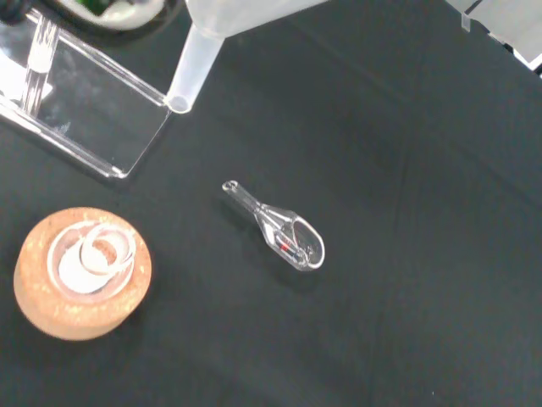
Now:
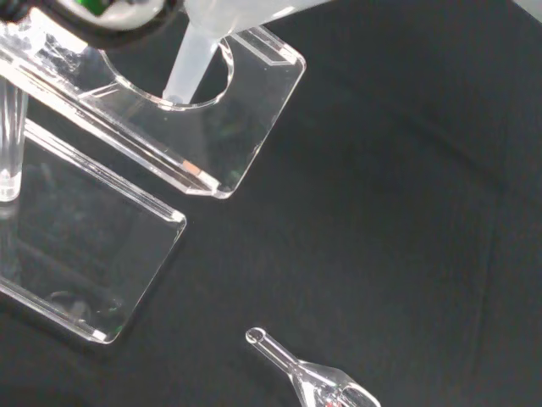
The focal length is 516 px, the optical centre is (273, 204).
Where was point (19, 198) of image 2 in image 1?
[50, 72]
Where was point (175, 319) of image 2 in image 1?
[169, 169]
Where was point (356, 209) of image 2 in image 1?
[301, 115]
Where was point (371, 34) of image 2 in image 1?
out of view
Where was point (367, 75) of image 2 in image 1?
[309, 22]
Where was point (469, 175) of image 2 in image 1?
[389, 103]
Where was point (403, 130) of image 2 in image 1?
[337, 64]
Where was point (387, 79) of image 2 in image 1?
[324, 26]
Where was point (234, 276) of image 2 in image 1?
[211, 148]
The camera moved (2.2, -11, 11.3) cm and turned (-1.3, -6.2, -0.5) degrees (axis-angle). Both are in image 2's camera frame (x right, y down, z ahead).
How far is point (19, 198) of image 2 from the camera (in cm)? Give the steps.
Match in image 1: (50, 72)
Lens distortion: small
Corrected for the turn = (50, 72) rotated by (1.3, 6.2, 0.5) degrees = (114, 63)
Shift in y = 63 - 198 = -135 px
Pixels from centre = 63 - 204 = -141 px
Depth = (focal length · move down - pixels from centre · move ahead) / shift = (516 · (-11) - (-141) · 11.3) / (-135) = (-5676 - (-1593.3)) / (-135) = -4082.7 / (-135) = 30.2 cm
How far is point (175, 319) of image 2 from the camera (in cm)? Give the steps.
Match in image 1: (169, 169)
Lens distortion: small
Corrected for the turn = (169, 169) rotated by (1.3, 6.2, 0.5) degrees = (226, 157)
Shift in y = 157 - 319 = -162 px
Pixels from centre = 157 - 204 = -47 px
Depth = (focal length · move down - pixels from centre · move ahead) / shift = (516 · (-11) - (-47) · 11.3) / (-162) = (-5676 - (-531.1)) / (-162) = -5144.9 / (-162) = 31.8 cm
